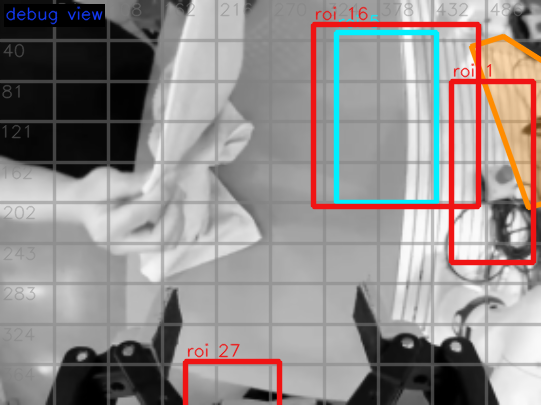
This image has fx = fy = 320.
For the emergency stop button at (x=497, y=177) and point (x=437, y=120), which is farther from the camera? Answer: Point (x=437, y=120).
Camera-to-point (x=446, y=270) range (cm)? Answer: ~66.8 centimetres.
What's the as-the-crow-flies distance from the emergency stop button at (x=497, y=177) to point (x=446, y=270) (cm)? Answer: ~25.2 centimetres.
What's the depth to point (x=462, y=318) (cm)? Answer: ~52.6 centimetres.
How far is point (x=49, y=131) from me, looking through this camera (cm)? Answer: ~50.1 centimetres.
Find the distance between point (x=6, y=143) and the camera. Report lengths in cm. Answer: ~42.4 centimetres.
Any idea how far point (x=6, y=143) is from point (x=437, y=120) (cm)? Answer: ~93.6 centimetres.
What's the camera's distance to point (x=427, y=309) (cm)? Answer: ~67.4 centimetres.
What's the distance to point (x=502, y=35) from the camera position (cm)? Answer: ~62.9 centimetres.
